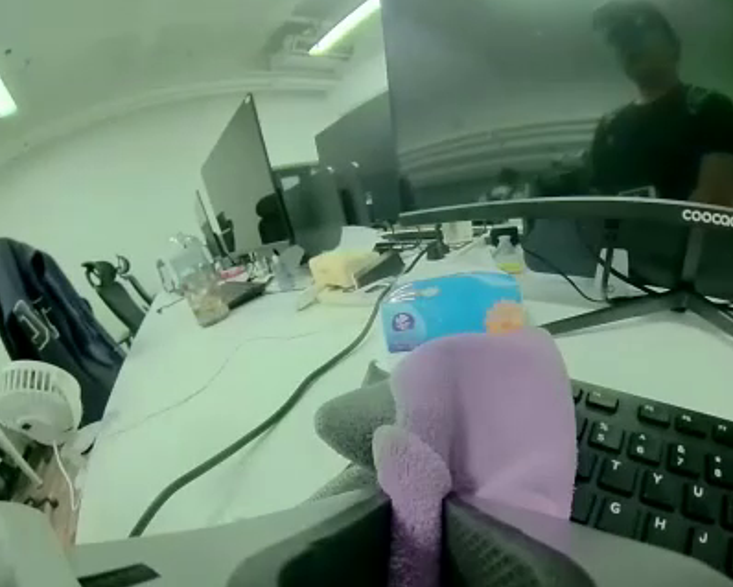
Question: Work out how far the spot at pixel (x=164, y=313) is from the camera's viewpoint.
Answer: about 108.9 centimetres

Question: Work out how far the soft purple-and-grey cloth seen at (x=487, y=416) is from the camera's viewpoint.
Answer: about 10.0 centimetres

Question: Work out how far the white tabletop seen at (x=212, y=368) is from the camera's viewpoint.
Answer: about 37.5 centimetres

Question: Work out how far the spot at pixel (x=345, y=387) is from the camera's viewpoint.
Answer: about 24.1 centimetres

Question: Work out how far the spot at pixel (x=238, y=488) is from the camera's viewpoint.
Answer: about 15.9 centimetres

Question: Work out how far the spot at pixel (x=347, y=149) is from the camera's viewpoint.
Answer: about 101.8 centimetres

